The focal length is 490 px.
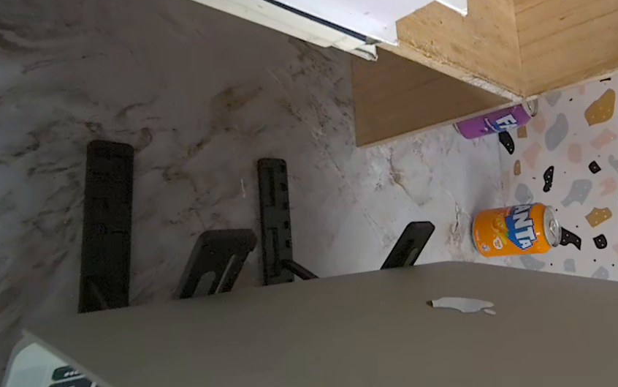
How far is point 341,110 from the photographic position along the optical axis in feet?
1.80

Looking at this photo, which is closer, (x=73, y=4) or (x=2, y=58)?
(x=2, y=58)

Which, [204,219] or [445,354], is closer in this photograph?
[445,354]

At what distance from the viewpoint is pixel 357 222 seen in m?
0.55

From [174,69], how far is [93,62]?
59mm

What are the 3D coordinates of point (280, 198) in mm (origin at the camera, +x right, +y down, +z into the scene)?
(-22, 3, 481)

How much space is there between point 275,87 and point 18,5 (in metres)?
0.20

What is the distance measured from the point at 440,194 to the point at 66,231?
43.1 cm

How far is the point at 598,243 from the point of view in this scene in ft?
2.33

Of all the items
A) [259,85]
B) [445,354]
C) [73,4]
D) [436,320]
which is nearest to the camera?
[445,354]

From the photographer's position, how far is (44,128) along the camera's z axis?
1.246 feet

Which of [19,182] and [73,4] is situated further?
[73,4]

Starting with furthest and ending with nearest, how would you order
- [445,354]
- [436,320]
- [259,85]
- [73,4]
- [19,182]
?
[259,85], [73,4], [19,182], [436,320], [445,354]

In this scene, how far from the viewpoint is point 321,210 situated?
519mm

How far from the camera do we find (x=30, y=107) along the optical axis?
37.6 centimetres

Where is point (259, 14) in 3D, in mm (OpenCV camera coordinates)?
(-19, -70, 209)

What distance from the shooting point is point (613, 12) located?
333 mm

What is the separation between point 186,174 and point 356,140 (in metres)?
0.20

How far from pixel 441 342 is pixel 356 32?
133mm

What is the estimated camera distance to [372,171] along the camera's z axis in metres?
0.57

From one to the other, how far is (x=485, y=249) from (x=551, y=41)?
1.185 ft

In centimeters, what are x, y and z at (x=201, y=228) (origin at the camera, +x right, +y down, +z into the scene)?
(-8.2, 2.5, 43.9)

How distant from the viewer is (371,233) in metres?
0.56
